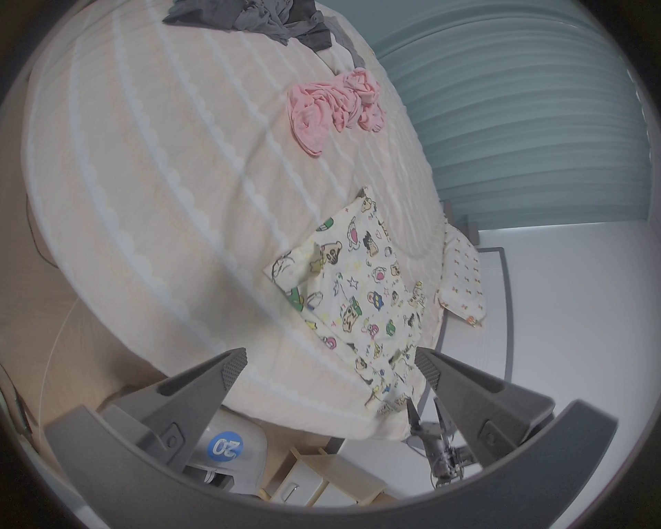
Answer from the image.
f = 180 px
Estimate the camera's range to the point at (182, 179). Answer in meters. 0.15m
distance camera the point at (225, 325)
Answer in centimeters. 18cm
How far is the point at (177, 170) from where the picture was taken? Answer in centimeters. 14cm
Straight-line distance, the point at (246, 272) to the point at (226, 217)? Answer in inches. 3in
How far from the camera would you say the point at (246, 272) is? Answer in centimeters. 20cm
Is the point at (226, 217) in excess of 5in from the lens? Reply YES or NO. YES
